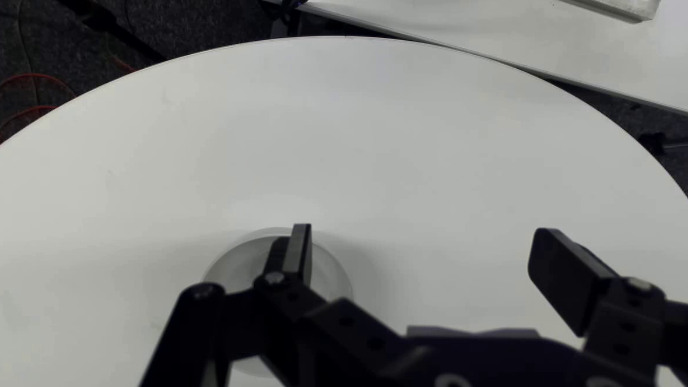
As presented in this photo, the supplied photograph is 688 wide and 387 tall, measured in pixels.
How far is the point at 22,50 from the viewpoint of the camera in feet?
3.281

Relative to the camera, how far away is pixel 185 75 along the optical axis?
386mm

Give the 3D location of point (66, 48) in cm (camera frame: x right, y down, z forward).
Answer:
(-71.3, -37.4, 101.2)

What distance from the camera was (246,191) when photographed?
423 mm

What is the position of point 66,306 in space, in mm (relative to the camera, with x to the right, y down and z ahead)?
(-302, 123, 425)

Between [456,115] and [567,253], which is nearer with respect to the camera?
[567,253]

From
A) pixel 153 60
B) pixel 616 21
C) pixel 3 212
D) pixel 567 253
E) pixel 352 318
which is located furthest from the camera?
pixel 153 60

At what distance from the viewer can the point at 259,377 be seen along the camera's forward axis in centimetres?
48.4

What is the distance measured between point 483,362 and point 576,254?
2.69 inches

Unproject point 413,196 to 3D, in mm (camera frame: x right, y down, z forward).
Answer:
(77, 4, 450)

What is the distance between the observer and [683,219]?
1.665ft

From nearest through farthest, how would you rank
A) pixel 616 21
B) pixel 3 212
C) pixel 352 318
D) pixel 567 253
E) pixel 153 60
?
pixel 352 318
pixel 567 253
pixel 3 212
pixel 616 21
pixel 153 60

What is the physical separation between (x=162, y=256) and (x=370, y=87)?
287mm

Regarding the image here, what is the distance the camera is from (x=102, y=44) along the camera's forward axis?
3.352 ft

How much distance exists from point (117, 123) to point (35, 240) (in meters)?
0.152

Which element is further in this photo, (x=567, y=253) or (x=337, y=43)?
(x=337, y=43)

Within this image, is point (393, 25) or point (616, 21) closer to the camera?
point (393, 25)

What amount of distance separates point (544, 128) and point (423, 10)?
0.187 m

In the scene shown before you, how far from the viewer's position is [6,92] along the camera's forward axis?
101.4 centimetres

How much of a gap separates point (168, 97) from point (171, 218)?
12.5cm

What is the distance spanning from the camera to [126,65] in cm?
104.0

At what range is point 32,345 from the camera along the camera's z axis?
0.430 meters

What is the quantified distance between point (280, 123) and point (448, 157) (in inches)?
7.35
